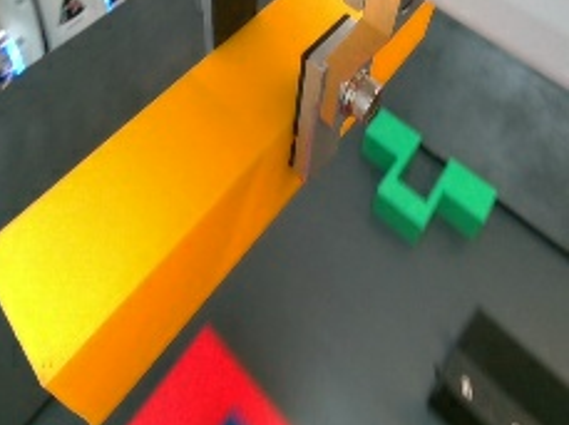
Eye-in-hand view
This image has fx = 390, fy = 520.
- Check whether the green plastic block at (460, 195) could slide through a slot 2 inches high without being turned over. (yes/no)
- Yes
